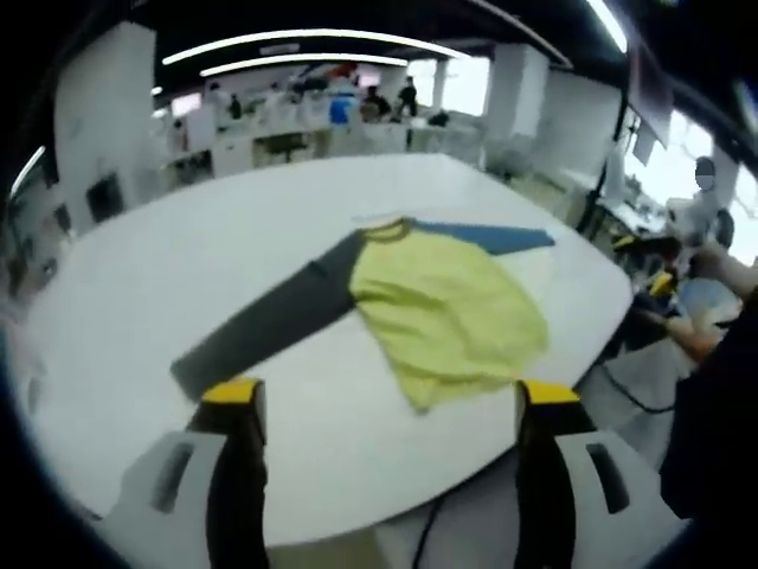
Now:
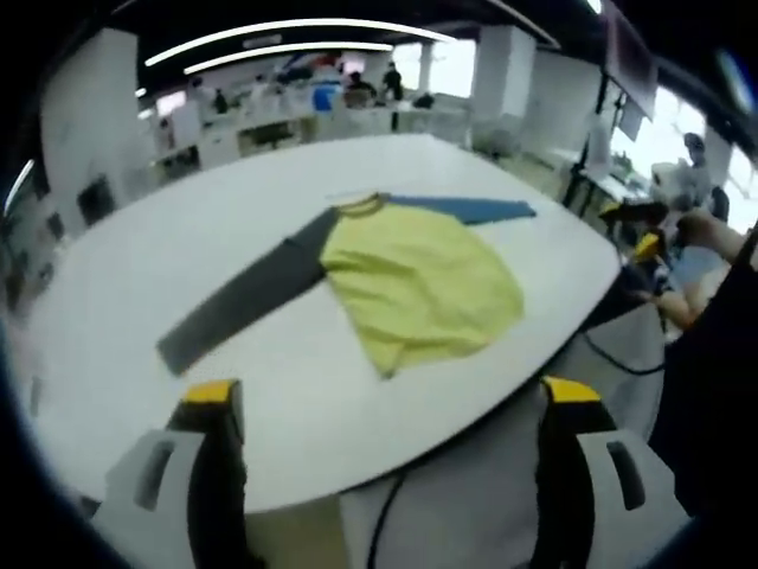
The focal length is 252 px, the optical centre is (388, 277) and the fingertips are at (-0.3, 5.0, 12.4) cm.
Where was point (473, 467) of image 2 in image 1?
[499, 498]
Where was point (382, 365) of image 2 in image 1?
[417, 401]
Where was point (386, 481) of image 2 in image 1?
[420, 515]
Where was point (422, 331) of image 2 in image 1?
[454, 366]
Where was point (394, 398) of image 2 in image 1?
[428, 433]
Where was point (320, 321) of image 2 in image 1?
[351, 355]
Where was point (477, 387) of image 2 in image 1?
[506, 421]
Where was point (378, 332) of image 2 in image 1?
[411, 367]
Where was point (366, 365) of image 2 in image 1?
[400, 401]
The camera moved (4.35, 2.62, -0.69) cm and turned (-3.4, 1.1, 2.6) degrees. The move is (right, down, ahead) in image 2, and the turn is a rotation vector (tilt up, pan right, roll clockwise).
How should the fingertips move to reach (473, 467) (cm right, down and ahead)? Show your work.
In image 1: (499, 498)
Lens distortion: too large to triangulate
Depth: about 21.1 cm
Right of the camera: about 9.5 cm
Down from the camera: about 21.3 cm
From the fingertips = (right, down, depth) - fingertips = (9.5, 21.3, 21.1) - (-0.3, 5.0, 12.4) = (9.8, 16.3, 8.7) cm
Would closing now pinch that exact spot? no
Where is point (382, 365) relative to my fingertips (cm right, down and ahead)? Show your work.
In image 1: (417, 401)
Lens distortion: too large to triangulate
Depth: about 30.0 cm
Right of the camera: about -0.7 cm
Down from the camera: about 10.9 cm
From the fingertips = (right, down, depth) - fingertips = (-0.7, 10.9, 30.0) - (-0.3, 5.0, 12.4) = (-0.4, 5.9, 17.6) cm
Would closing now pinch that exact spot? no
